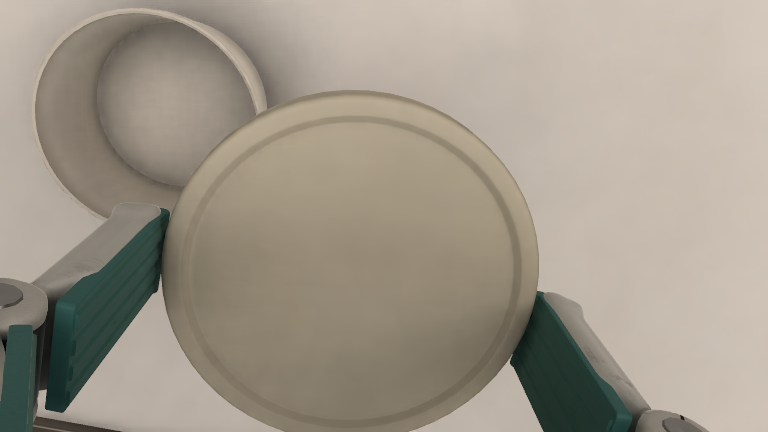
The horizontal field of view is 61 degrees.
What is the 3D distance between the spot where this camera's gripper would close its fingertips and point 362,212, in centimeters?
2.6

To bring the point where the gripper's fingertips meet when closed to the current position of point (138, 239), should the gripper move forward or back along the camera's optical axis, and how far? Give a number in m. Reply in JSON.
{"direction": "back", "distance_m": 0.020}

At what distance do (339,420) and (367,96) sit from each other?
0.306 feet

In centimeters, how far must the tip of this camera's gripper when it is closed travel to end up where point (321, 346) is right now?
1.6

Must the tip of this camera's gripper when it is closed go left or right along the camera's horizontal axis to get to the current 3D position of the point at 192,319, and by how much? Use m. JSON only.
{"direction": "left", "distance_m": 0.042}

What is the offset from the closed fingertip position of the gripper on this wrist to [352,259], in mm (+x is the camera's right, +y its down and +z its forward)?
(1, -13, 1)

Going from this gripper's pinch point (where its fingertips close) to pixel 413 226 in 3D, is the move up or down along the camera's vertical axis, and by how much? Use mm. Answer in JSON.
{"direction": "up", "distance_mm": 22}

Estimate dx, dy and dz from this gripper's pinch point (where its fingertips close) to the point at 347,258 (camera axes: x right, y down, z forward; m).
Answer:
(0.000, -0.013, 0.000)

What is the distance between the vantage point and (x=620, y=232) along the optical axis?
350 mm

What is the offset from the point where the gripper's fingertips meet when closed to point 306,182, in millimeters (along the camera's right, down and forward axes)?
(-10, -33, -7)

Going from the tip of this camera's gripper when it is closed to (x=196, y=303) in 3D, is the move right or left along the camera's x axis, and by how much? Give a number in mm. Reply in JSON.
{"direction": "left", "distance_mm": 40}

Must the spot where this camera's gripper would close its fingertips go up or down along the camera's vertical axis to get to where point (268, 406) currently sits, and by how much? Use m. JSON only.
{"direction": "down", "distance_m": 0.029}

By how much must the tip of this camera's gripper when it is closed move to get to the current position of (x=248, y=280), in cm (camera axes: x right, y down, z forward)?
(-2.6, -0.8, 0.0)

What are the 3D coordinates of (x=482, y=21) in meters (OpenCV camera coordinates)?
(0.048, -0.094, 0.313)

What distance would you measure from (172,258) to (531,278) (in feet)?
0.310

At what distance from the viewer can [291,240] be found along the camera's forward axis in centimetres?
16.8

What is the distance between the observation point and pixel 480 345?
0.182 m

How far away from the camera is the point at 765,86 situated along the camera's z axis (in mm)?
328

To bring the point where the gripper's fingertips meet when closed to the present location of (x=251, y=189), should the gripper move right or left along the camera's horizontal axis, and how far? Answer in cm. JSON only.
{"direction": "left", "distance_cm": 2.4}

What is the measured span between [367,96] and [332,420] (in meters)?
0.093
